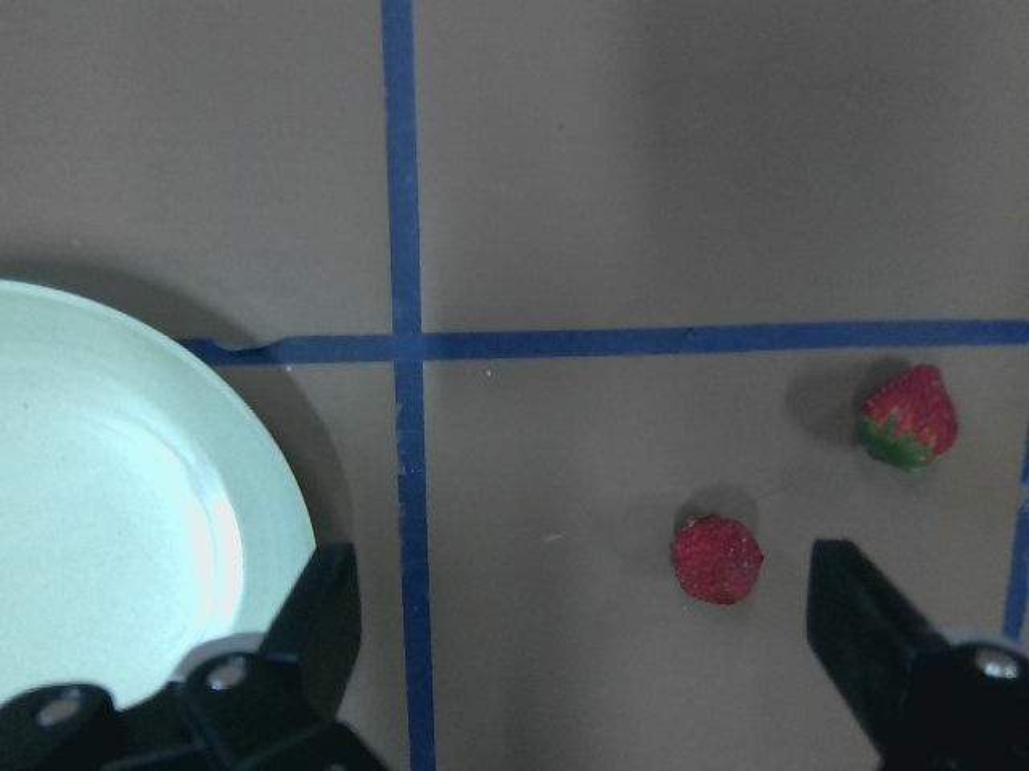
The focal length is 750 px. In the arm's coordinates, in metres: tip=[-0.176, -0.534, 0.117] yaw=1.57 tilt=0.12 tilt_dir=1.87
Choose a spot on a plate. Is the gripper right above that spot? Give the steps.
Plate: at (155, 537)
Where the gripper would land: (530, 442)
Offset right in the image ≈ -0.128 m
Offset up in the image ≈ -0.027 m
Image right, in the arm's axes = (cos(yaw), sin(yaw)) = (cos(1.57), sin(1.57)) = (0.001, 1.000)
Image up, in the arm's axes = (-sin(yaw), cos(yaw)) = (-1.000, 0.001)
Move = offset right × image right + offset up × image up = -0.128 × (0.001, 1.000) + (-0.027) × (-1.000, 0.001) = (0.027, -0.128) m
Goal = tip + move = (-0.176, -0.534) + (0.027, -0.128) = (-0.149, -0.662) m
Length of the move = √(0.027² + (-0.128)²) = 0.131 m
Lined up (within 0.02 m)? 0.131 ≥ 0.02, so no
